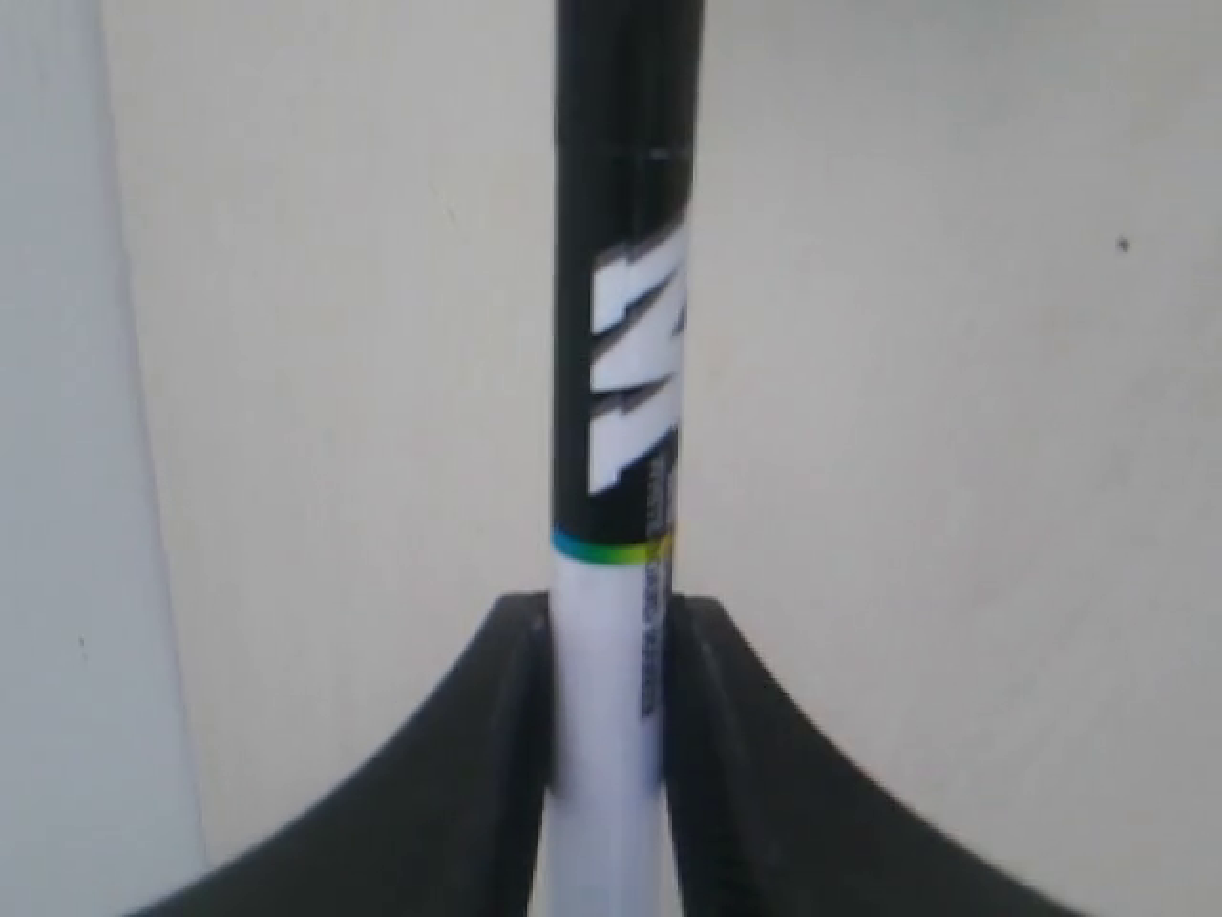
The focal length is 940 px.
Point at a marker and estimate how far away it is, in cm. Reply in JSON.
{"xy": [625, 52], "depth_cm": 8.3}
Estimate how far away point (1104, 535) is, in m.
0.16
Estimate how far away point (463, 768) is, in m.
0.08
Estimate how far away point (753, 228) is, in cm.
18.0
